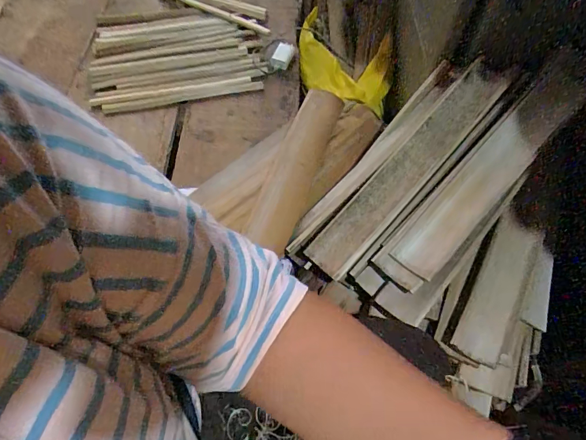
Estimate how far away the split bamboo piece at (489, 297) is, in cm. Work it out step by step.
Opposite edges: (525, 228), (471, 359)
Real size ≈ 20.6 cm
Size in the image = √((525 - 471)² + (359 - 228)²) = 142 px
Focal length ≈ 380 px
Distance from the camera = focal length · real size / size in the image = 380 · 20.6 / 142 = 55.1 cm
